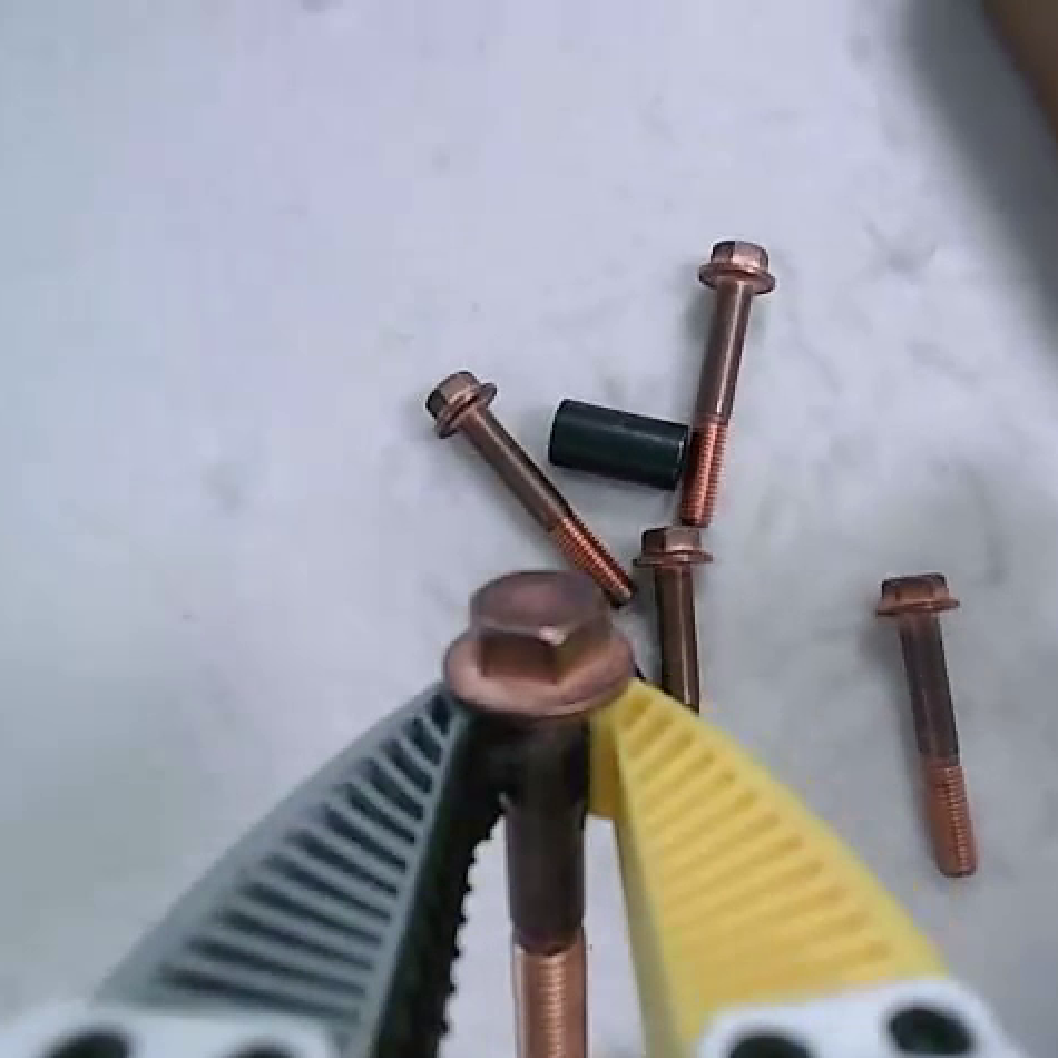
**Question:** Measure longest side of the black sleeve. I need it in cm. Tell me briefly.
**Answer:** around 3.6 centimetres

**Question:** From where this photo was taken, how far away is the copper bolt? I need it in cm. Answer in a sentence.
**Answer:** The copper bolt sits about 11.6 centimetres away.

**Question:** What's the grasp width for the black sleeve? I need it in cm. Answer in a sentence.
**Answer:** It's about 1.7 centimetres across.

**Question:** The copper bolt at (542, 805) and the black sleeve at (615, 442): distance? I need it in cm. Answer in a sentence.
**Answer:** I'd say 15.4 centimetres.

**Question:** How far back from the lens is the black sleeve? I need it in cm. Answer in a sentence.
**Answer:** The depth is 26.0 centimetres.

